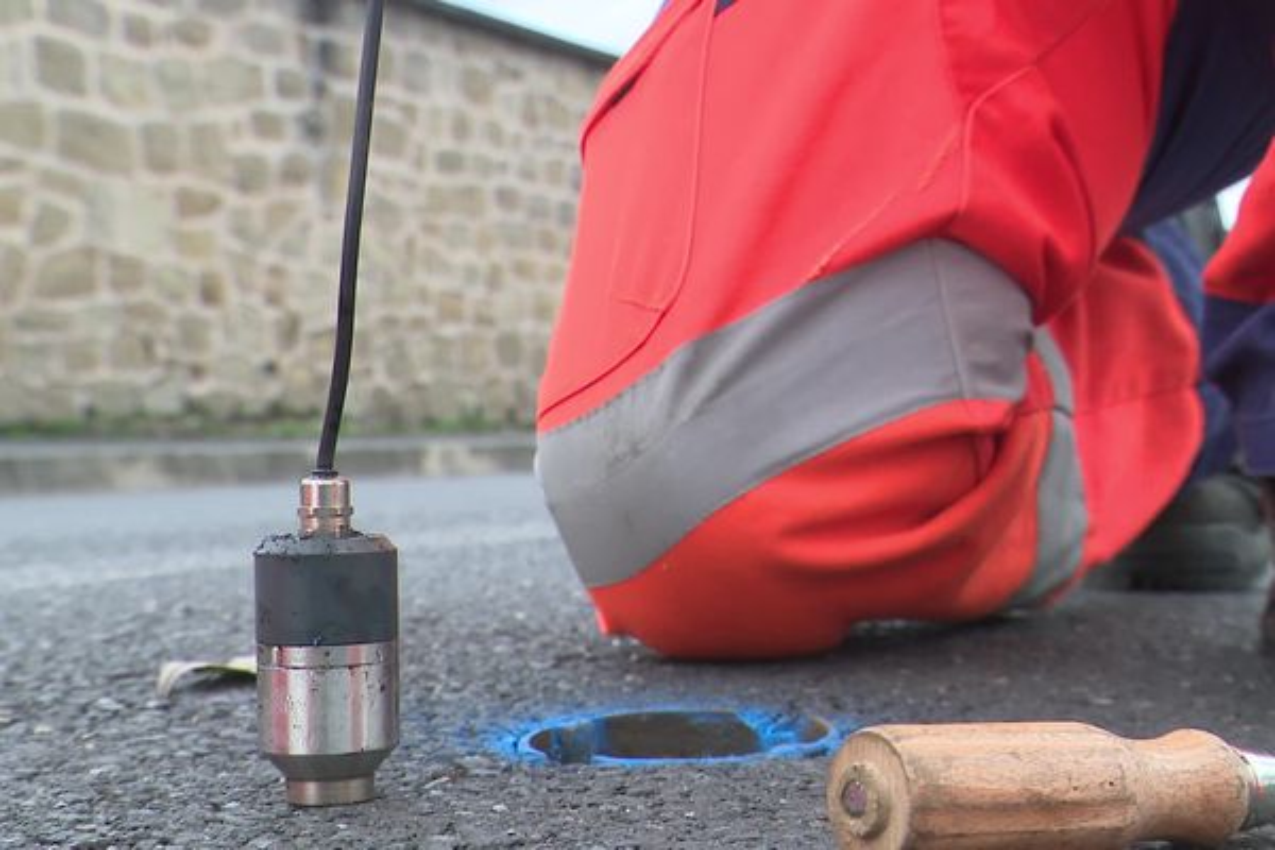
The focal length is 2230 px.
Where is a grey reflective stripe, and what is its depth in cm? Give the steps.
Location: (780, 398)
Endpoints: (555, 513), (1010, 283)
Apparent span = √((1010 - 555)² + (513 - 283)²) = 510 px
Real span ≈ 20.9 cm
Depth = focal length × real span / apparent span = 2230 × 20.9 / 510 = 91.4 cm
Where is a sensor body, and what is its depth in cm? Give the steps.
Location: (328, 651)
Endpoints: (324, 477), (328, 804)
Apparent span = √((328 - 324)² + (804 - 477)²) = 327 px
Real span ≈ 10.7 cm
Depth = focal length × real span / apparent span = 2230 × 10.7 / 327 = 73.0 cm
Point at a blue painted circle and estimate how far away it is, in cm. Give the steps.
Location: (596, 738)
Endpoints: (498, 742), (842, 734)
Apparent span = √((842 - 498)² + (742 - 734)²) = 344 px
Real span ≈ 13.3 cm
Depth = focal length × real span / apparent span = 2230 × 13.3 / 344 = 86.2 cm
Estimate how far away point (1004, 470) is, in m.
0.943
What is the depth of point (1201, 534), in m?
1.219
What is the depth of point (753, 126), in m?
0.928
